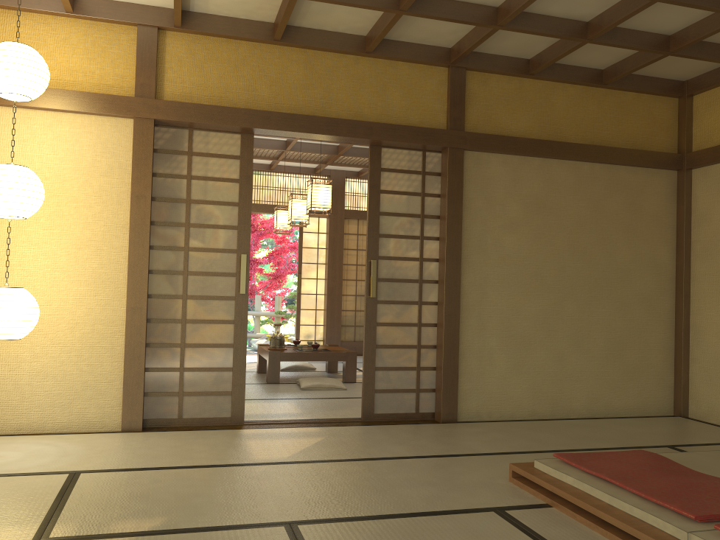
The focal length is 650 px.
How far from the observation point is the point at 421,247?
5414mm

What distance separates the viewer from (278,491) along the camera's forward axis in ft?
10.8

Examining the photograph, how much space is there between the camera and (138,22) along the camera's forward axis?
4.66 meters

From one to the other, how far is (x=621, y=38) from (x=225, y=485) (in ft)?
13.5

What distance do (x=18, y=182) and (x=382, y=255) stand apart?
2.69 m

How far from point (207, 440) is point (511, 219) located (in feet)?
9.87

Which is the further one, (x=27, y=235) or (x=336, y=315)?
(x=336, y=315)

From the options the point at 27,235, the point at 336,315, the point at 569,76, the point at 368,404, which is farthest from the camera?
the point at 336,315

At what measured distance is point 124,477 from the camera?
11.4ft

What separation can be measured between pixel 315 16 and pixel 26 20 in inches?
78.7

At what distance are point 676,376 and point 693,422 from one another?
1.59ft

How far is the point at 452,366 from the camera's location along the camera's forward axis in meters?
5.28

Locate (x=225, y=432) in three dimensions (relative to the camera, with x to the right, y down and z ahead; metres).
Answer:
(-0.95, 1.15, 4.65)

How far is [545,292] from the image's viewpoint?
18.3 feet

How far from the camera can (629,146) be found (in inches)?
230

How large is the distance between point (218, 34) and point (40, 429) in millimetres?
3071

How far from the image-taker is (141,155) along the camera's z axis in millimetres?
4664

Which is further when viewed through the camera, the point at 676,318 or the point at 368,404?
the point at 676,318

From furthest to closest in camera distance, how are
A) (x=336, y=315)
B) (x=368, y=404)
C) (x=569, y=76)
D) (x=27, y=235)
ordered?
(x=336, y=315) > (x=569, y=76) > (x=368, y=404) > (x=27, y=235)

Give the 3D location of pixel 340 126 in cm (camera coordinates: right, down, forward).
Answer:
(-15, -111, 505)

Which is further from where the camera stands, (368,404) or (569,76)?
(569,76)

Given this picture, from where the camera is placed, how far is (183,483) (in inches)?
134

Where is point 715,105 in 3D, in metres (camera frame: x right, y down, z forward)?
(3.09, -1.43, 5.68)
